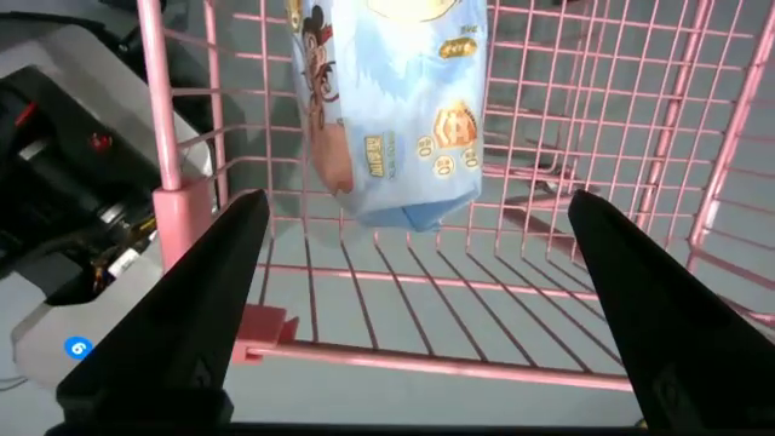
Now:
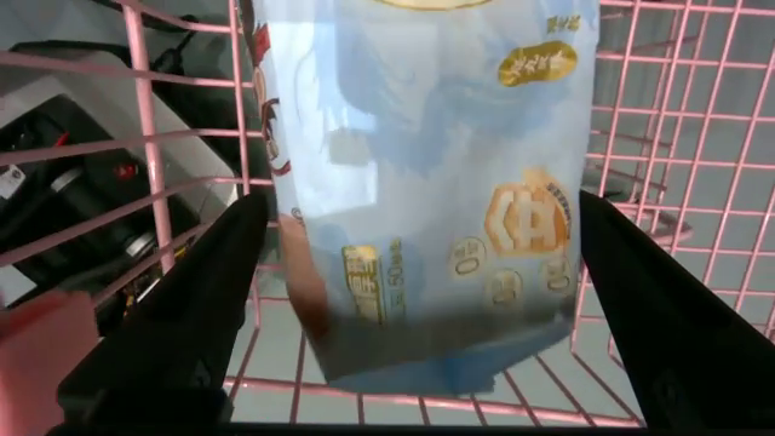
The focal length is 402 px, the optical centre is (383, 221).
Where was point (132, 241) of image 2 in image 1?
[105, 210]
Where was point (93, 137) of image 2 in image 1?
[64, 107]
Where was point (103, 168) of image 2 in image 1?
[76, 139]
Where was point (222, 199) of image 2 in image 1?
[198, 166]
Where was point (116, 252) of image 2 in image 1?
[90, 220]
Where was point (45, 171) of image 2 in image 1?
[10, 141]
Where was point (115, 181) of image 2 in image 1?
[89, 151]
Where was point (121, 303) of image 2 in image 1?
[90, 273]
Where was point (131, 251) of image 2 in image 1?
[105, 219]
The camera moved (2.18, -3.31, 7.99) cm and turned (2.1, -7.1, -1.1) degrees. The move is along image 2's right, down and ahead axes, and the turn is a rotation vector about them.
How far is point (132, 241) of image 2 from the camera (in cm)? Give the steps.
Match in image 1: (105, 210)
Lens distortion: small
Corrected for the turn = (105, 210) rotated by (-2.1, 7.1, 1.1) degrees = (173, 221)
Disparity in x = 173 − 132 = 41 px
Pixels from centre = 173 − 383 = -210 px
Depth = (focal length × move right − pixels from centre × move ahead) / disparity = (402 × 2.18 − (-210) × 7.99) / 41 = (876.36 − (-1677.9)) / 41 = 2554.26 / 41 = 62.3 cm
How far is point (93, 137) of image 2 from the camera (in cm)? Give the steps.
Match in image 1: (64, 107)
Lens distortion: small
Corrected for the turn = (64, 107) rotated by (-2.1, 7.1, 1.1) degrees = (143, 126)
Disparity in x = 143 − 93 = 50 px
Pixels from centre = 143 − 383 = -240 px
Depth = (focal length × move right − pixels from centre × move ahead) / disparity = (402 × 2.18 − (-240) × 7.99) / 50 = (876.36 − (-1917.6)) / 50 = 2793.96 / 50 = 55.9 cm
